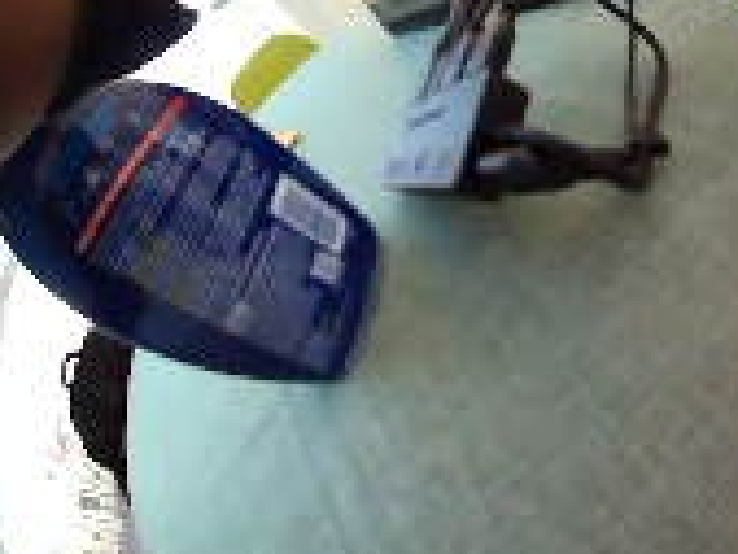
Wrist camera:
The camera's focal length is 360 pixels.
How far away from the viewer does the surface at (438, 211) sit in centimeters? Leave out the unit.
15.0
Report the depth value at the surface at (465, 499). Report lengths in centimeters. Leave out the unit.
8.7
Kindly provide the distance between the surface at (548, 403) and the surface at (465, 499). Report lengths in centimeters. Leave out the unit.
3.7
For this image, determine the depth of the surface at (447, 372). Report lengths in centimeters. Leave out the unit.
11.0
How far into the scene is the surface at (451, 242), counting from the camera in centimeters? Leave out the unit.
13.5
